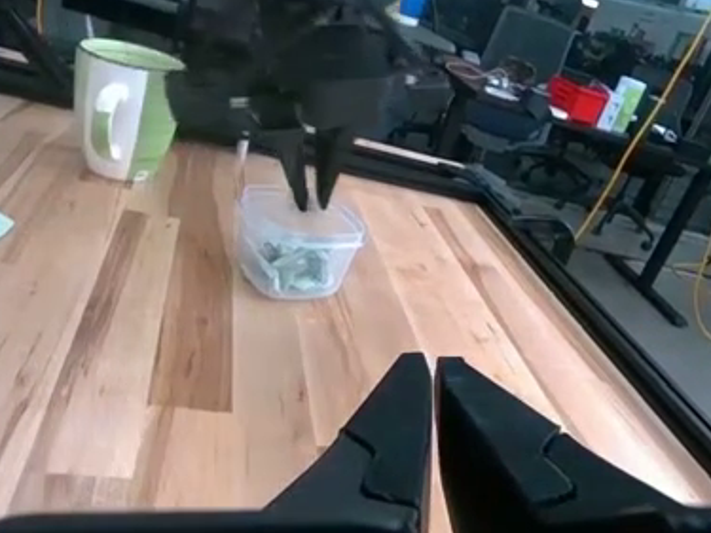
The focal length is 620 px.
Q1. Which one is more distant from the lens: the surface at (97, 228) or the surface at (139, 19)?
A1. The surface at (139, 19) is farther.

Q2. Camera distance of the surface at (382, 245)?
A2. 59 cm, roughly.

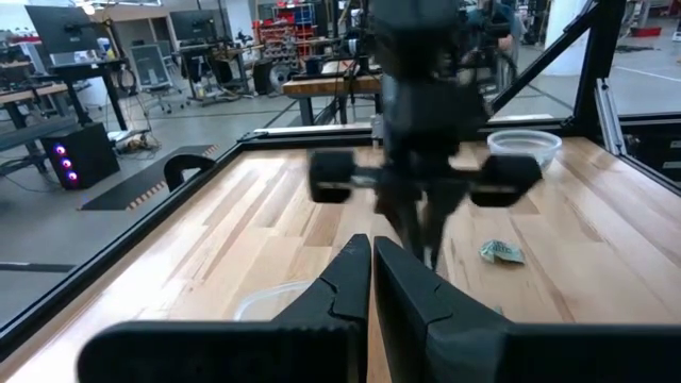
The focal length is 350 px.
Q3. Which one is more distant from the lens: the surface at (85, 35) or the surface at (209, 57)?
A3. The surface at (209, 57) is farther.

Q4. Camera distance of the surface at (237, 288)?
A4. 38 cm, roughly.

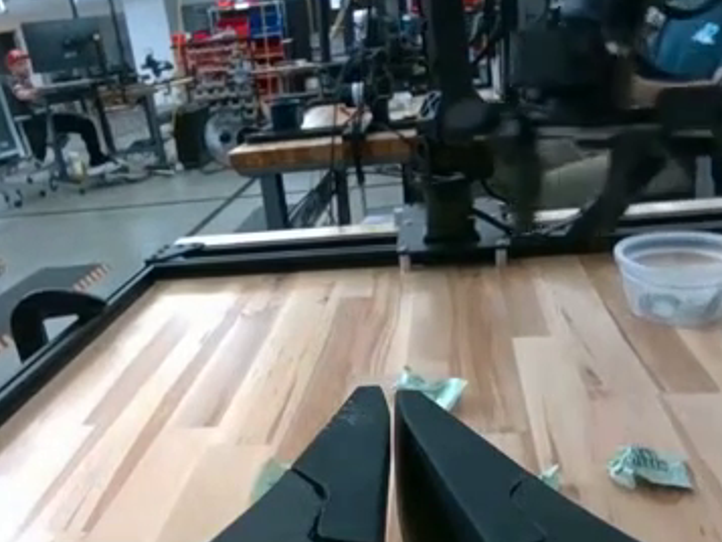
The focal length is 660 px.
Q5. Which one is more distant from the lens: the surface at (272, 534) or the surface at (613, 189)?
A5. The surface at (613, 189) is farther.

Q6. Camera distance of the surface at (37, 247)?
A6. 354 cm, roughly.

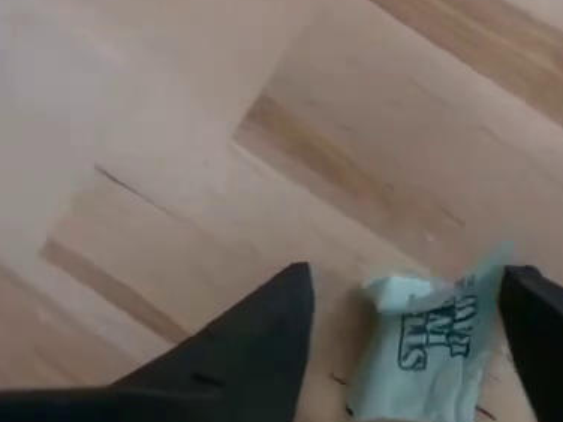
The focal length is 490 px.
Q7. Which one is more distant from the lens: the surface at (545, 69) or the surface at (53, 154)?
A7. The surface at (53, 154) is farther.

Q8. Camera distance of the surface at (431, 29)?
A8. 9 cm, roughly.

